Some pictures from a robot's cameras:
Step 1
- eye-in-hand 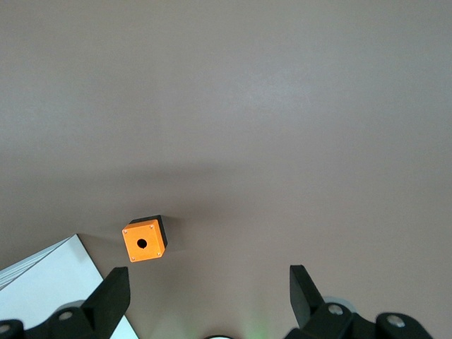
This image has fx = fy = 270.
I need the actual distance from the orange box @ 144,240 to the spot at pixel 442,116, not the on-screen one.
0.714 metres

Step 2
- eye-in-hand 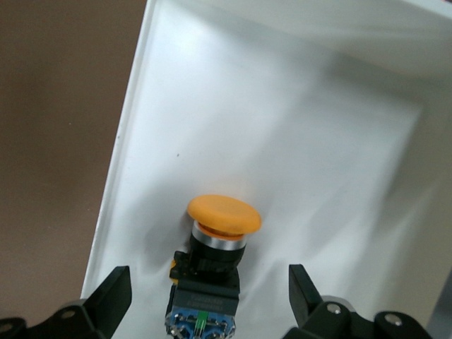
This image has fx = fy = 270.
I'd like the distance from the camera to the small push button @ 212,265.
0.194 metres

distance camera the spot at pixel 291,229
0.235 metres

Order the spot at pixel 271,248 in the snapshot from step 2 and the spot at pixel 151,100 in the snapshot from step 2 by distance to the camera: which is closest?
the spot at pixel 151,100 in the snapshot from step 2

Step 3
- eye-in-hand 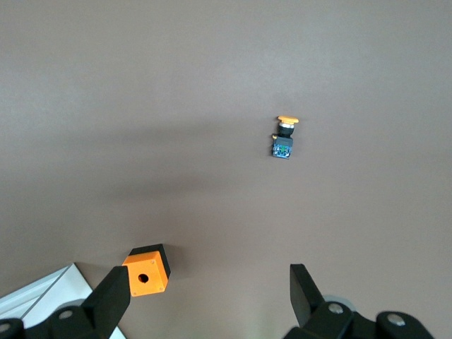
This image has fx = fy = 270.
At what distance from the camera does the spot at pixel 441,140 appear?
0.539 metres

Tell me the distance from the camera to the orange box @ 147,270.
0.552 metres

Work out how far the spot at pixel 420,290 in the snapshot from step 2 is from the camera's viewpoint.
0.209 metres

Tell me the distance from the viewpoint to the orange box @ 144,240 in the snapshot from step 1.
0.604 metres

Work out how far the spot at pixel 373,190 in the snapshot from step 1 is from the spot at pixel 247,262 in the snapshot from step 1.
0.341 metres

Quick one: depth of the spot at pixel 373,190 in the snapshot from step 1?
0.632 metres

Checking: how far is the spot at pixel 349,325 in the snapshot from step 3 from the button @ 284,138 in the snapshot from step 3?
0.441 metres

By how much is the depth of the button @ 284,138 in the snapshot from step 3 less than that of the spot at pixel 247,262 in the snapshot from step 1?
0.149 metres

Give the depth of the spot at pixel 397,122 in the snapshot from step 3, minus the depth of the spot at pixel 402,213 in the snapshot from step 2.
0.305 metres

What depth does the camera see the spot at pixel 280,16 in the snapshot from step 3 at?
0.488 metres

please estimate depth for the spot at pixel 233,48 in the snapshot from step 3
0.504 metres

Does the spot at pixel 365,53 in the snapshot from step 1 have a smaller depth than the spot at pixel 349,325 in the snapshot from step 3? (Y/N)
N

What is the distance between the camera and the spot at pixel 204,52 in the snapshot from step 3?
0.506 metres

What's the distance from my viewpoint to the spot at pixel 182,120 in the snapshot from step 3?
0.539 metres

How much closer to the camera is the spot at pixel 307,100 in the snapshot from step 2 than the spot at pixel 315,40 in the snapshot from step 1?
0.360 metres

